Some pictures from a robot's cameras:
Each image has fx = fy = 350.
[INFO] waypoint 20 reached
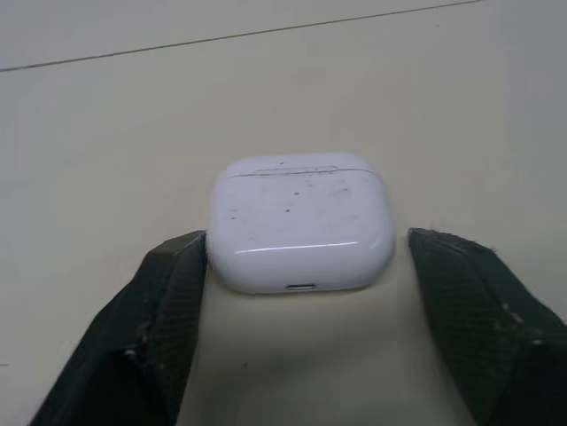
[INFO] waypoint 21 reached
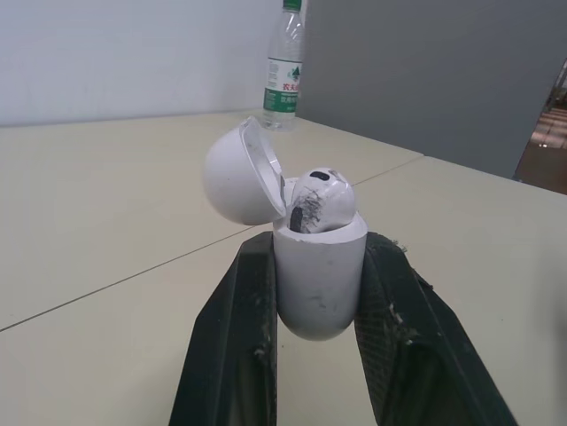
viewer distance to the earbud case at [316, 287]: 0.07 m
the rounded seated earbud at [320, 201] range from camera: 0.07 m
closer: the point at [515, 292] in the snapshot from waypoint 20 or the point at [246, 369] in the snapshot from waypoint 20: the point at [515, 292] in the snapshot from waypoint 20
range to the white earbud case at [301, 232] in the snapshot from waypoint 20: 0.09 m
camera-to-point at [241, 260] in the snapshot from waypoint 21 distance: 0.07 m
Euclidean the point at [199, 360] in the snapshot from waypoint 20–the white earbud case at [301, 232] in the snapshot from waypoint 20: 0.04 m
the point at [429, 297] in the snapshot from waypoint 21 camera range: 0.07 m
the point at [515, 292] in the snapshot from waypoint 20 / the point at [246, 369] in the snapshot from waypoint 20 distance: 0.06 m
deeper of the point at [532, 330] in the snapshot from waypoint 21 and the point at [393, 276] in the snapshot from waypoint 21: the point at [532, 330] in the snapshot from waypoint 21
